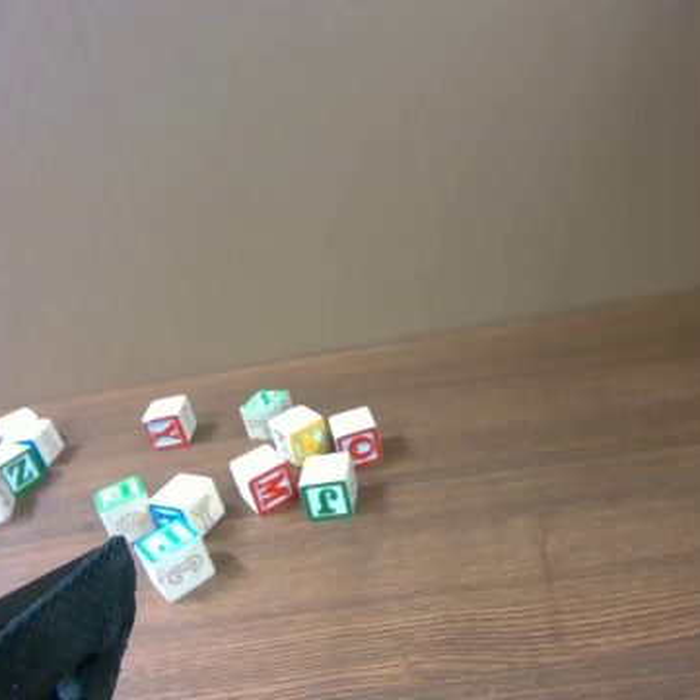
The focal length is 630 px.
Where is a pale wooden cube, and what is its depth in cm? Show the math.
Location: (166, 417)
Opposite edges: (161, 398), (178, 445)
Size in the image = sqrt((178 - 161)^2 + (445 - 398)^2) = 50 px
True size ≈ 4.2 cm
Depth = focal length * true size / size in the image = 630 * 4.2 / 50 = 52.9 cm
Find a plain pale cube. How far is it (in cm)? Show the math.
Location: (170, 551)
Opposite edges: (159, 530), (194, 588)
Size in the image = sqrt((194 - 159)^2 + (588 - 530)^2) = 68 px
True size ≈ 3.9 cm
Depth = focal length * true size / size in the image = 630 * 3.9 / 68 = 36.1 cm
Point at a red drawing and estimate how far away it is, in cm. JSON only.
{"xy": [275, 489], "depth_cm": 41.8}
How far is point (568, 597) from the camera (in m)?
0.319
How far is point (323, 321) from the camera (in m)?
0.624
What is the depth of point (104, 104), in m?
0.522
